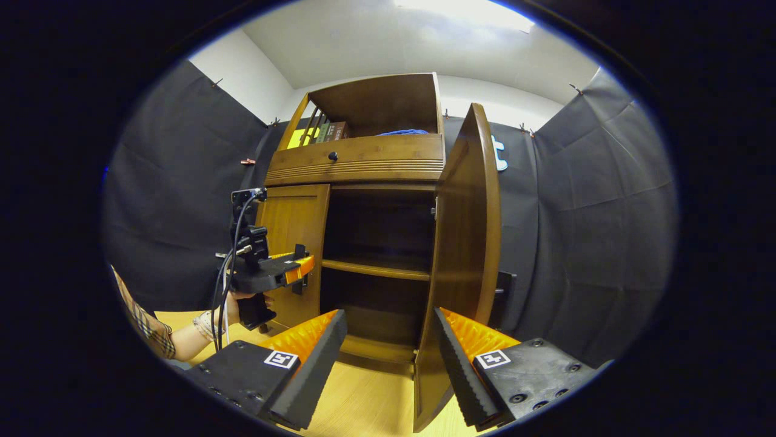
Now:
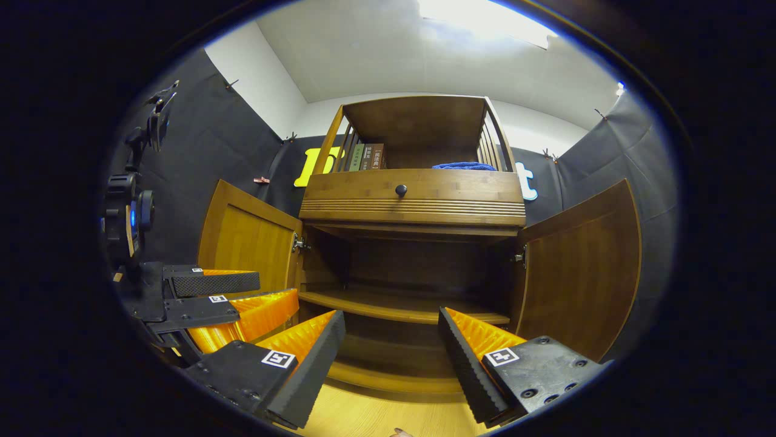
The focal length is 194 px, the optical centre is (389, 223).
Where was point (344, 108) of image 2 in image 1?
[309, 94]
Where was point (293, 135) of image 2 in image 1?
[276, 120]
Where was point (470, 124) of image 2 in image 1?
[424, 98]
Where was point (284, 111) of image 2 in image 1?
[269, 99]
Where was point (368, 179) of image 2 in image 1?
[313, 150]
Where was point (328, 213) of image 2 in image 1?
[283, 179]
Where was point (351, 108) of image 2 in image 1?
[316, 94]
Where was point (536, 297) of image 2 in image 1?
[441, 245]
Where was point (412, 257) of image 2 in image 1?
[369, 221]
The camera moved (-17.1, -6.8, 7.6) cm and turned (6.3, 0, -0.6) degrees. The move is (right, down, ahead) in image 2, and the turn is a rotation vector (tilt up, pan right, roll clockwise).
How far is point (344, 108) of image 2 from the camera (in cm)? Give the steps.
In image 1: (309, 94)
Lens distortion: too large to triangulate
Estimated depth ≈ 63.7 cm
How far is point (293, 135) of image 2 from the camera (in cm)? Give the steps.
In image 1: (276, 120)
Lens distortion: too large to triangulate
Estimated depth ≈ 111.0 cm
